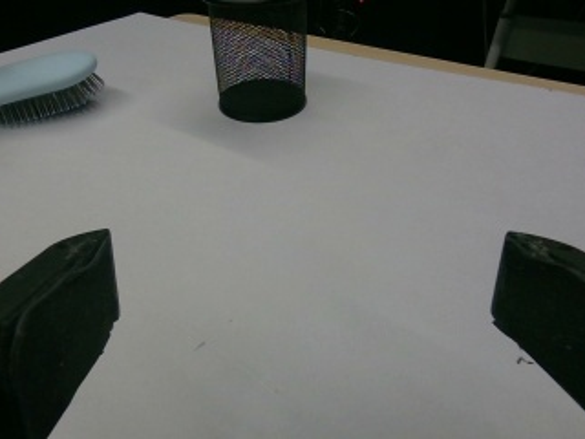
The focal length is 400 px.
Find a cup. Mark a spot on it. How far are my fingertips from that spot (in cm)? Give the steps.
Where the fingertips would meet: at (299, 242), depth ≈ 11.2 cm
Cup: at (258, 26), depth ≈ 29.8 cm
Forward = object depth - fingertip depth = 29.8 - 11.2 = 18.6 cm
Right of the fingertips ≈ -1.6 cm
Down from the fingertips ≈ -15.1 cm
Total distance = sqrt(forward^2 + right^2 + down^2) = sqrt(18.6^2 + (-1.6)^2 + (-15.1)^2) = 24.0 cm
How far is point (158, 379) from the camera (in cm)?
17.7
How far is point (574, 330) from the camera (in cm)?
7.0
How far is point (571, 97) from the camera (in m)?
0.36
